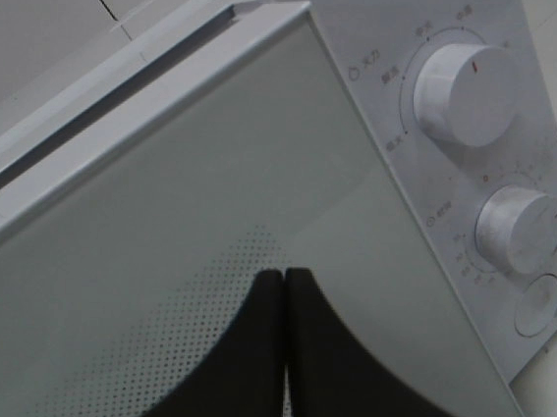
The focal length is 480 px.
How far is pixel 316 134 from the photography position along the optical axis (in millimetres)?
136

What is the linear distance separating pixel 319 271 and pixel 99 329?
64mm

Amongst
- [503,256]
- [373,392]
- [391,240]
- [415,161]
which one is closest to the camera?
[373,392]

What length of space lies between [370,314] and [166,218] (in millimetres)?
80

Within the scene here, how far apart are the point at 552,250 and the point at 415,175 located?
0.085 m

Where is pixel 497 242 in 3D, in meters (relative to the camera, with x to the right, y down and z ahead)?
(0.099, 0.015, 0.220)

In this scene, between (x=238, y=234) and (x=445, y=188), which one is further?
(x=445, y=188)

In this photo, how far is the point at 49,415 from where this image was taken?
125mm

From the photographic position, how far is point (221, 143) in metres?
0.124

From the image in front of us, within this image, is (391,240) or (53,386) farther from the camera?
(391,240)

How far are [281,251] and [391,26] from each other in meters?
0.092

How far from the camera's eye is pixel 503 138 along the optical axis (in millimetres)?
217

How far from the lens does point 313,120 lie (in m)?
0.134

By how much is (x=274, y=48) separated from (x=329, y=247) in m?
0.061

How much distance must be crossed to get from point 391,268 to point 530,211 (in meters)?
0.092

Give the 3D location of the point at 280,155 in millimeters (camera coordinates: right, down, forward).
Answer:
(1, -15, 133)

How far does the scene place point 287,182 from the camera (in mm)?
136

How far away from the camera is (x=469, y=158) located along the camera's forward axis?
0.692ft

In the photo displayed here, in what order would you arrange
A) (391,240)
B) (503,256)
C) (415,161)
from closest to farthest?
(391,240) < (415,161) < (503,256)

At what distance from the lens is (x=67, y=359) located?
12.3 centimetres

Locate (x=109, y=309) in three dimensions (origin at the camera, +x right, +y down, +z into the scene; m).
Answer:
(-0.043, 0.025, 0.124)

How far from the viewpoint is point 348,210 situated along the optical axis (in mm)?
148
